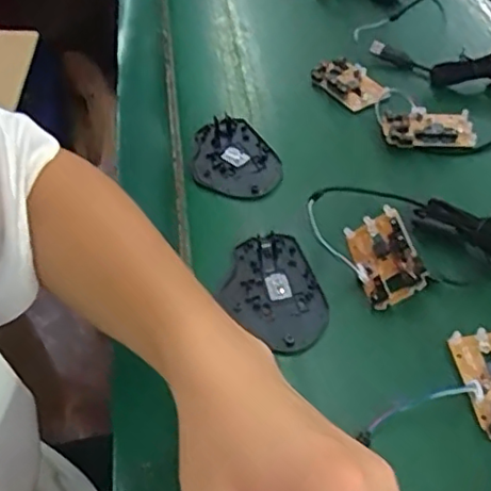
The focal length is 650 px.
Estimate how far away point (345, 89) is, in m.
0.633
